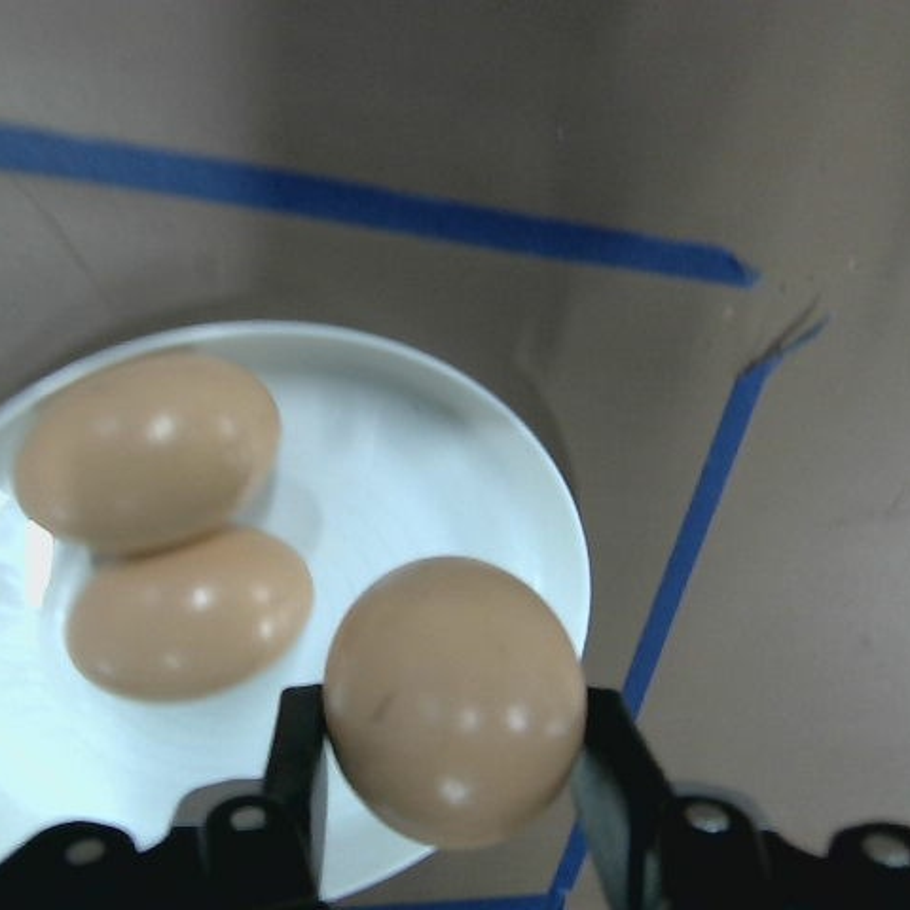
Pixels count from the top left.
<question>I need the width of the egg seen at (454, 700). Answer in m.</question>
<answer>0.038 metres</answer>
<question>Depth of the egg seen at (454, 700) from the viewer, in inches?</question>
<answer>4.5 inches</answer>
